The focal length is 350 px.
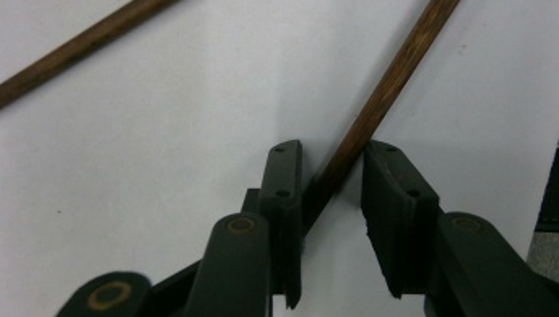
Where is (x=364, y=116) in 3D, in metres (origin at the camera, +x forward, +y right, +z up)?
(0.103, 0.025, 0.013)

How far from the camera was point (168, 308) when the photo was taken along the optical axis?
65 millimetres

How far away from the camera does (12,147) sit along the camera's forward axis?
0.112 meters

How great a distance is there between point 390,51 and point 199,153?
0.064 meters

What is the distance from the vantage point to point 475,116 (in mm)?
101

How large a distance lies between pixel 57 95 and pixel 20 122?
0.049ft

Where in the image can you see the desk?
(163, 127)

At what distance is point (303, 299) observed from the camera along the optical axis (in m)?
0.121

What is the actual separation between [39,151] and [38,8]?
42 millimetres

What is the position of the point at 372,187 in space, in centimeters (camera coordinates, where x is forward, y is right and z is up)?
(8.5, 2.3, -0.7)

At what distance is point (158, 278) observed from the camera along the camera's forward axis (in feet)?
0.399

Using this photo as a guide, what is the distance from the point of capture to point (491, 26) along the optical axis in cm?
9.4

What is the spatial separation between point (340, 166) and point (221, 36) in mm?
51

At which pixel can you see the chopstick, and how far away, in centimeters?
(381, 99), 10.1 centimeters

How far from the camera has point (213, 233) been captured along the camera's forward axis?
0.067m

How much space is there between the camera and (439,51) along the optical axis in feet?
0.318
